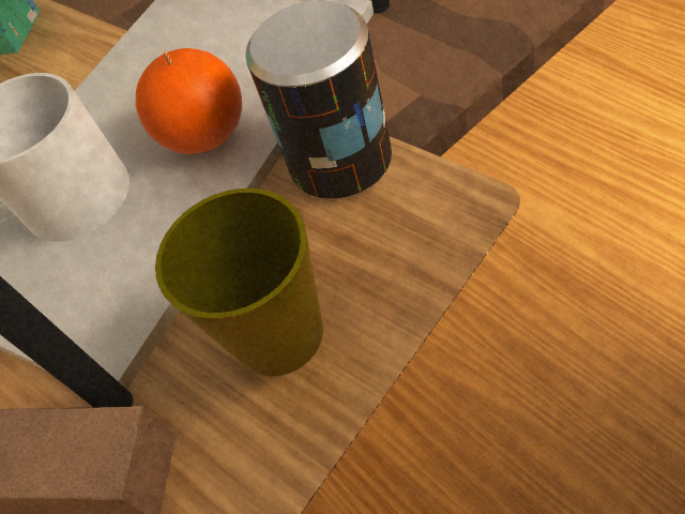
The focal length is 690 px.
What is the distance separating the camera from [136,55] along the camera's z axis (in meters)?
0.59

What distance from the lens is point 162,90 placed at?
17.79 inches

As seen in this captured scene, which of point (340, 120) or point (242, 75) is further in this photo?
point (242, 75)

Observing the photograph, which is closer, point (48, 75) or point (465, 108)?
point (48, 75)

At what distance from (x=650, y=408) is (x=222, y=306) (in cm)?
87.8

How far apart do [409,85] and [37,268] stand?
0.981 ft

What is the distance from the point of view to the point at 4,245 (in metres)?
0.49

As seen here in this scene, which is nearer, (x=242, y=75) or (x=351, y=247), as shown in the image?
(x=351, y=247)

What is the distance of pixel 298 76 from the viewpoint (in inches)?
15.03

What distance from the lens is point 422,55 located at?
0.54 metres

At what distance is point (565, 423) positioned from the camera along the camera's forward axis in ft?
3.52

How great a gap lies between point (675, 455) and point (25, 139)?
96.7cm

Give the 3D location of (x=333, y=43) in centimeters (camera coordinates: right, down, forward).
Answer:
(-0.5, -12.2, 39.1)

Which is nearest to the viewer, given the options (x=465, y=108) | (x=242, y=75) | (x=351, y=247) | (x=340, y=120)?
(x=340, y=120)

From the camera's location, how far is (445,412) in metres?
1.12

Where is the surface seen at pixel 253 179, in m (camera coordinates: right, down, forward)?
(-0.062, -0.054, 0.479)

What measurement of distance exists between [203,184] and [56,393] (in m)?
0.17

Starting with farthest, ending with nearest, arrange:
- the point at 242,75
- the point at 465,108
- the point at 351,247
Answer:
the point at 242,75 → the point at 465,108 → the point at 351,247

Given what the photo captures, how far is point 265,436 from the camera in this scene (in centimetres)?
38.3

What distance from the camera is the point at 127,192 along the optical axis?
496 mm

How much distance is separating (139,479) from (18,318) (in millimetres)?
102

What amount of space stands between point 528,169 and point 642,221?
238 mm

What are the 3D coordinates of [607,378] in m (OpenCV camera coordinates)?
(0.424, 0.195, 1.099)
